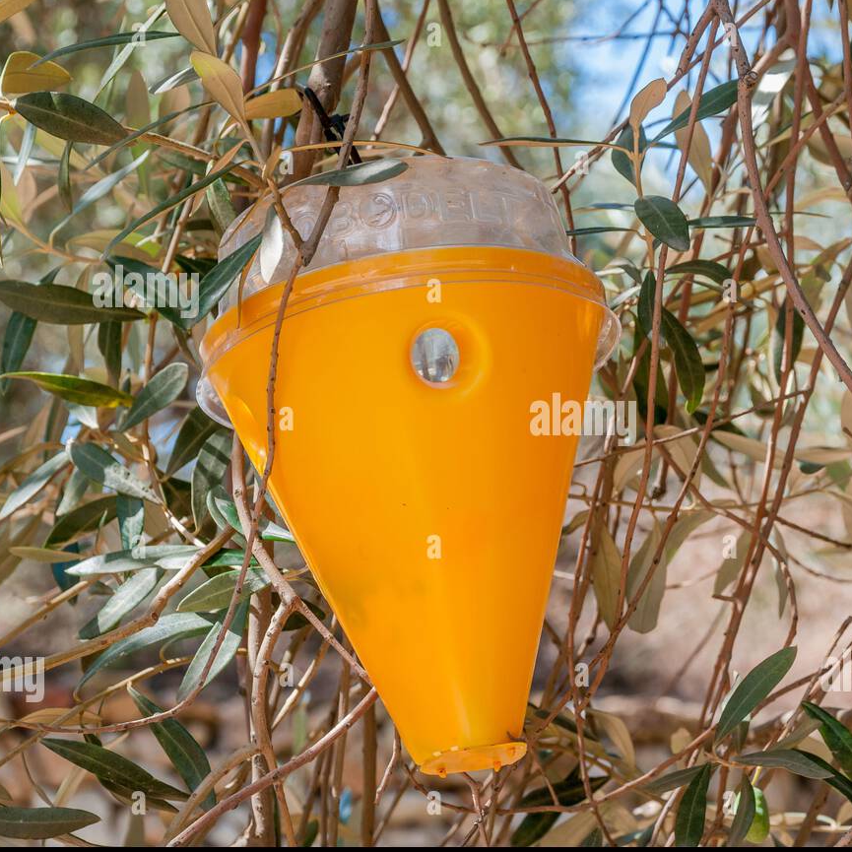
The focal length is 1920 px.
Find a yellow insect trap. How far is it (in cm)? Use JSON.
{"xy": [422, 427], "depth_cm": 57.4}
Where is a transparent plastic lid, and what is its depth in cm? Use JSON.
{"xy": [400, 228], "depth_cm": 57.9}
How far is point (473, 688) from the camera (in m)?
0.59
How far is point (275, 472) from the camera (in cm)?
59.9
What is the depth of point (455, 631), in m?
0.58
